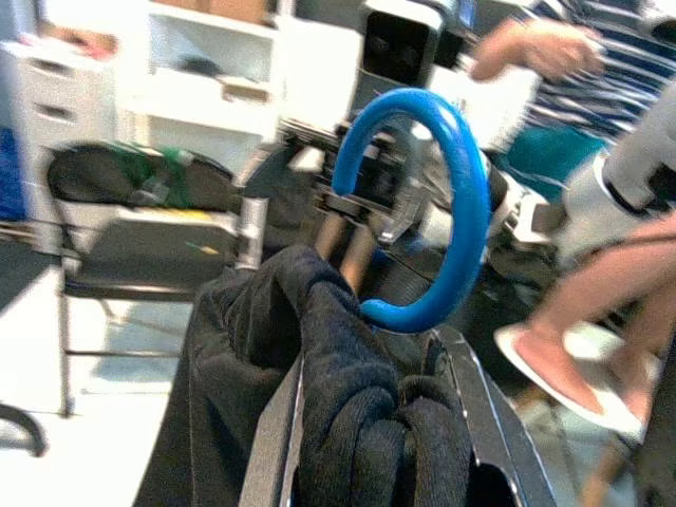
Q: Which of point column 548, row 257 and the hook at column 470, row 201 is at the front, depth-wise?
Options: point column 548, row 257 | the hook at column 470, row 201
A: the hook at column 470, row 201
Q: I'd like the distance from the camera to point column 77, row 161.
Options: 885 millimeters | 410 millimeters | 279 millimeters | 603 millimeters
A: 885 millimeters
Q: What is the distance between the camera and point column 644, row 169?
Options: 282 millimeters | 613 millimeters
A: 282 millimeters
Q: depth check: point column 74, row 408 beyond point column 438, row 446?
Options: No | Yes
A: Yes
Q: For this image, determine the depth of point column 481, row 398.
Options: 52 millimeters | 75 millimeters
A: 75 millimeters
Q: Estimate how far from the lens point column 461, row 369 is.
Options: 288 millimeters | 83 millimeters | 154 millimeters | 536 millimeters
A: 83 millimeters
Q: Distance from point column 438, row 446 to the hook at column 470, row 201?
Options: 167 millimeters | 85 millimeters | 326 millimeters | 44 millimeters
A: 44 millimeters
